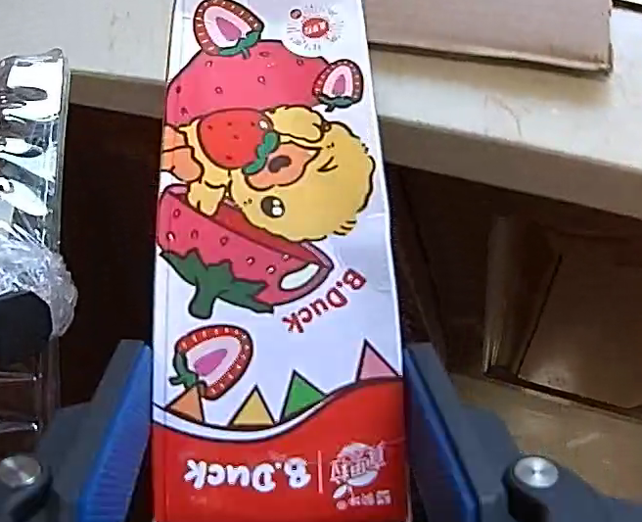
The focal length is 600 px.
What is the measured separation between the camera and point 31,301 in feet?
0.503

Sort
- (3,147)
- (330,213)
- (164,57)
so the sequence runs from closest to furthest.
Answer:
(330,213) < (3,147) < (164,57)

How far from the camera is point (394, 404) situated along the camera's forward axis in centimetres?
11.4

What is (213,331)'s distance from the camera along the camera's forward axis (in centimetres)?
12.1

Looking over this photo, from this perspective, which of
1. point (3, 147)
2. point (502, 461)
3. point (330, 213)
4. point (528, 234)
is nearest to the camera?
point (502, 461)

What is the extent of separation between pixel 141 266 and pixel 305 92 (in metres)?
0.640

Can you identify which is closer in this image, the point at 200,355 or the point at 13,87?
the point at 200,355

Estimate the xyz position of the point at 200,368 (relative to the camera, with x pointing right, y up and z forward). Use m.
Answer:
(-0.024, -0.022, 0.118)

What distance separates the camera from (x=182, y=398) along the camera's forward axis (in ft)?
0.381

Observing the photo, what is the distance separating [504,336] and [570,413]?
1.276ft

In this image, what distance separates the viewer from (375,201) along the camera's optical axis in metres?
0.128

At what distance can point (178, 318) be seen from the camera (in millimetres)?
122

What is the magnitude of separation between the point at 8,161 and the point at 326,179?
0.107 metres

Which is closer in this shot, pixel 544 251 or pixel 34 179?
pixel 34 179

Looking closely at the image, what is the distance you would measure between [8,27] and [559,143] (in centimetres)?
35.0

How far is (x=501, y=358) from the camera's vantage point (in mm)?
683

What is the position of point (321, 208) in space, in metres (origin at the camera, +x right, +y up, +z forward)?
(0.000, 0.011, 0.128)

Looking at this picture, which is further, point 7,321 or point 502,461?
point 7,321

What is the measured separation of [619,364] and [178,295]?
1.739 feet

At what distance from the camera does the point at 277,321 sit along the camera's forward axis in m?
0.121

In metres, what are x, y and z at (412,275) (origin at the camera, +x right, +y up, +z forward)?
(0.066, -0.011, 0.433)

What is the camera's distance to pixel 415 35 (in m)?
0.245
